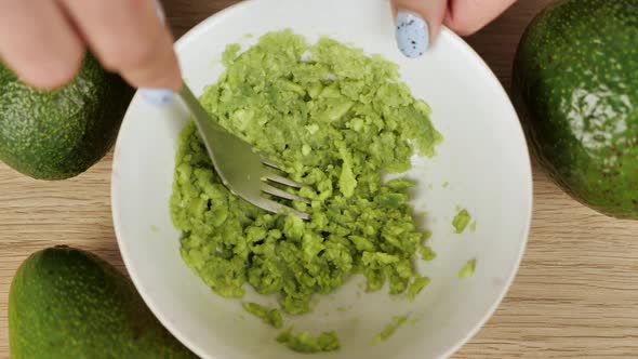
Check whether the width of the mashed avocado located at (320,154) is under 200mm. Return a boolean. true
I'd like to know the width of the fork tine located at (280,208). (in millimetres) 3mm
